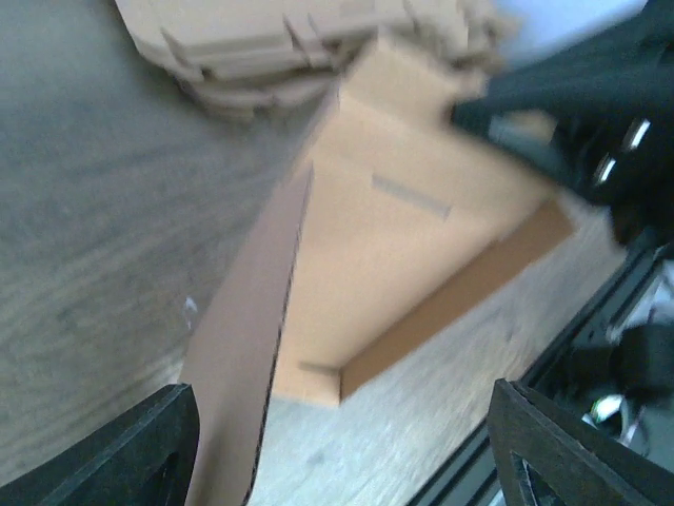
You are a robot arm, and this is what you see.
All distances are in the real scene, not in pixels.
Q1. Estimate the distance that separates pixel (28, 131) and pixel (653, 155). Tell me briefly.
A1. Close to 0.43 m.

Q2. What's the distance from my viewpoint to pixel (24, 103)? Answer in a sentence.
A2. It's 0.35 m away.

Q3. Compute the norm of the vector from pixel (24, 103) to pixel (97, 374). Tell me briefly.
A3. ~0.24 m

Q4. Need depth of pixel (166, 482) from the camera. Answer in a sentence.
A4. Its depth is about 0.08 m.

Q5. Not the pixel distance, the real one: how far is pixel (184, 210) from pixel (586, 149)? Tell me briefly.
A5. About 0.32 m, straight-line.

Q6. Which one is more distant from the lens: pixel (653, 155) or pixel (184, 210)? Tell me briefly.
A6. Pixel (184, 210), by depth.

